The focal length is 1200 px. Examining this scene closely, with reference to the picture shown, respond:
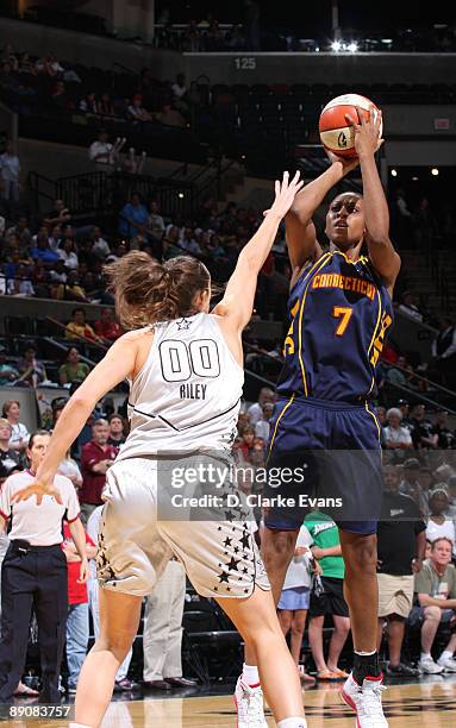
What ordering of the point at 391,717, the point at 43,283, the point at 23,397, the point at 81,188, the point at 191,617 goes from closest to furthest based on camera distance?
1. the point at 391,717
2. the point at 191,617
3. the point at 23,397
4. the point at 43,283
5. the point at 81,188

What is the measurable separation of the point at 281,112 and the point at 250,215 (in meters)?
3.19

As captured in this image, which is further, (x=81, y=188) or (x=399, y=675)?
(x=81, y=188)

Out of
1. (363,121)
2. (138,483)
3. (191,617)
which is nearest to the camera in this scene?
(138,483)

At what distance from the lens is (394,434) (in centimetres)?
1584

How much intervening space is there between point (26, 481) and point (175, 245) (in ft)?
40.6

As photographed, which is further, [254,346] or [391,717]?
[254,346]

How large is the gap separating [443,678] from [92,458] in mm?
3813

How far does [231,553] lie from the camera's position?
4.26 metres

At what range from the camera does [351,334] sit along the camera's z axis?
5.38 m

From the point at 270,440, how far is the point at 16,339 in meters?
10.7

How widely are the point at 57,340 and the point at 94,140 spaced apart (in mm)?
9444

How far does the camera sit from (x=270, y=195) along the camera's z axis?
26.4 meters

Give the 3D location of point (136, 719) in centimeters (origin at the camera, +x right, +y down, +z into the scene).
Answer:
(-61, 236, 796)

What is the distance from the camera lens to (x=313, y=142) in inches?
1001

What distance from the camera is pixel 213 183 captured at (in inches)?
1023

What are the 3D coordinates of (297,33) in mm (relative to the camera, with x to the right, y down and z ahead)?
(1713, -8197, 29703)

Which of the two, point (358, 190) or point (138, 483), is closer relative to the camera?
point (138, 483)

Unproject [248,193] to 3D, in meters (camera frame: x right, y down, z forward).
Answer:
(0.44, -3.73, 26.17)

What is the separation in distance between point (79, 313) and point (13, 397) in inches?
112

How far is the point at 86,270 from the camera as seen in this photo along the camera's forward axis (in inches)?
745

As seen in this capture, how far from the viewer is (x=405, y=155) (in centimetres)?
2652

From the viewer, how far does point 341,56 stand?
27.2 m
